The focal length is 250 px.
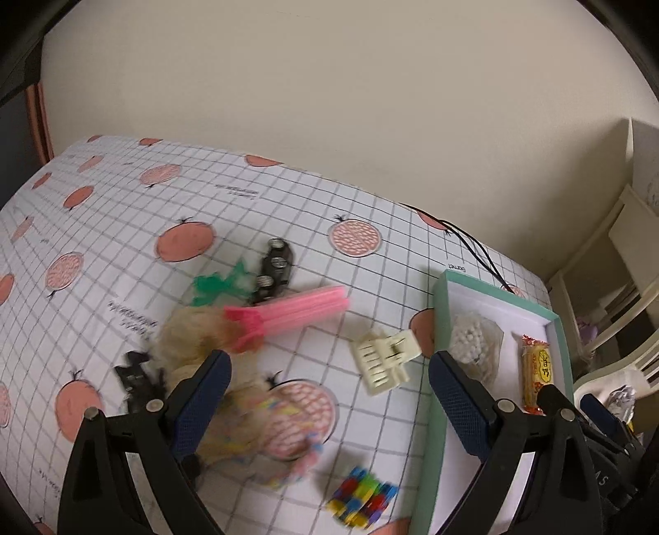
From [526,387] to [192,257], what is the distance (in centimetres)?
39.8

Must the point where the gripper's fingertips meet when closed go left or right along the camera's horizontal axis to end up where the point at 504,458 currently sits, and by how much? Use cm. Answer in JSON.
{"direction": "right", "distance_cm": 4.7}

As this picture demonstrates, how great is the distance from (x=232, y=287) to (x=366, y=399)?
15.2 centimetres

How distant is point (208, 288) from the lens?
0.21m

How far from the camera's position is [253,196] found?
0.31 metres

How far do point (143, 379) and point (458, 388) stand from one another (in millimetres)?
189

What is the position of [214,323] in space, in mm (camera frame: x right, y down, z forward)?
(-83, 29, 171)

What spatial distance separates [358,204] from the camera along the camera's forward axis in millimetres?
342

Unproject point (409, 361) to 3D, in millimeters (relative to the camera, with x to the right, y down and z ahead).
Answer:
(74, 73, 218)

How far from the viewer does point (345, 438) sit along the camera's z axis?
6.62 inches

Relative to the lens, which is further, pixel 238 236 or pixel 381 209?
pixel 381 209

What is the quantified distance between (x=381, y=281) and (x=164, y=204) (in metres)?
0.29

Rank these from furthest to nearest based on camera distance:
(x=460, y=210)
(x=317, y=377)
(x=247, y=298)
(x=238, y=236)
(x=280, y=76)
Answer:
(x=460, y=210) > (x=280, y=76) > (x=238, y=236) > (x=247, y=298) > (x=317, y=377)

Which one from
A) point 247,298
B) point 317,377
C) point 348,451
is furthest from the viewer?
point 247,298

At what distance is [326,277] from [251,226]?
0.352 feet

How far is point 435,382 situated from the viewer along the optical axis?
10.1 centimetres

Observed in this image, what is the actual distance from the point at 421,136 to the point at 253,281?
1.109 ft

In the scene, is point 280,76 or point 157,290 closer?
point 157,290

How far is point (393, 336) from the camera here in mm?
181

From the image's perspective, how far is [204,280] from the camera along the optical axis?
0.21 m

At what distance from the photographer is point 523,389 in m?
0.21

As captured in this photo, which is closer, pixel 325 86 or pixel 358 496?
pixel 358 496

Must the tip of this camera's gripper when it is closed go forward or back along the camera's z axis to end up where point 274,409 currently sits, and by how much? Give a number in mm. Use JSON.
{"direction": "forward", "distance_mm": 19}

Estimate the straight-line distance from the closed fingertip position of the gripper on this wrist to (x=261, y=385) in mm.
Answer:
72

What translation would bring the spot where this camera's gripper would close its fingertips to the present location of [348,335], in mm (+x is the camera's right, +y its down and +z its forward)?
(18, 12, 92)

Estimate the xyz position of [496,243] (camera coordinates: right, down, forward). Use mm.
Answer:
(336, -80, 423)

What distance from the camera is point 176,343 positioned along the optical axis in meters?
0.15
